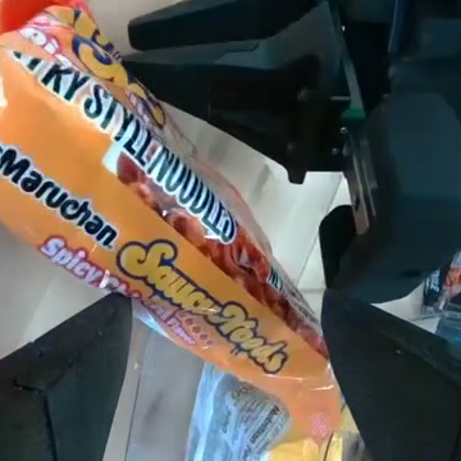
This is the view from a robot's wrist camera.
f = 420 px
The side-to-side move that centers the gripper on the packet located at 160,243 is 1.7 cm left.
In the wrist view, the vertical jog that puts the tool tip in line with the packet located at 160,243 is 1.8 cm up.
